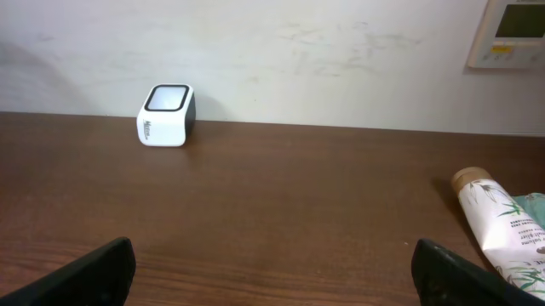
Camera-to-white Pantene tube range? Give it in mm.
298
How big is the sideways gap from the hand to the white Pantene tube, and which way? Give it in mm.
right by 259
